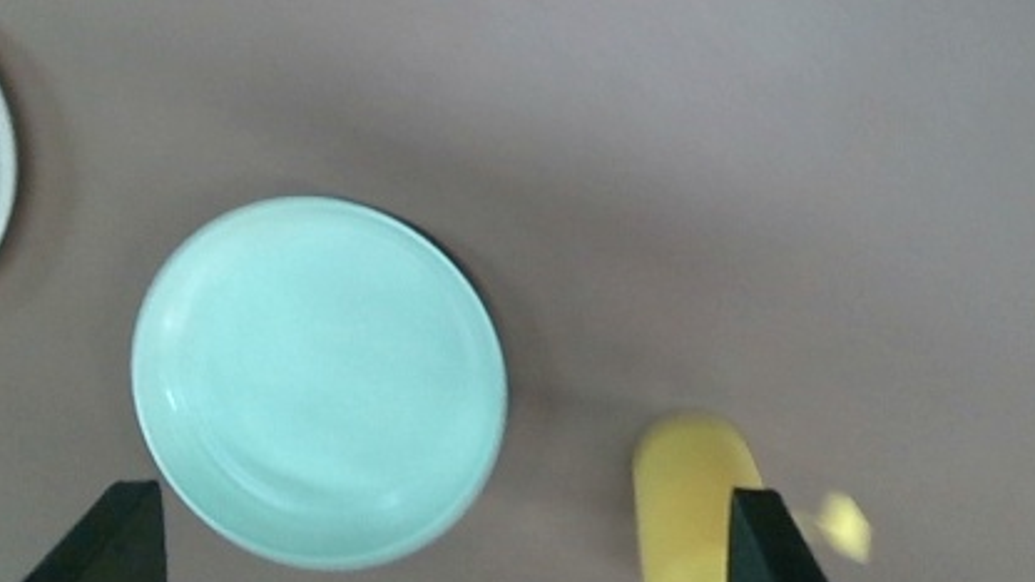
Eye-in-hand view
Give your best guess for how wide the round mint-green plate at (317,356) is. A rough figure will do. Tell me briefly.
It measures about 20 cm.
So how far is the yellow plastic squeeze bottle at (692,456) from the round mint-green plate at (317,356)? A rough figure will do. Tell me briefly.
About 20 cm, straight-line.
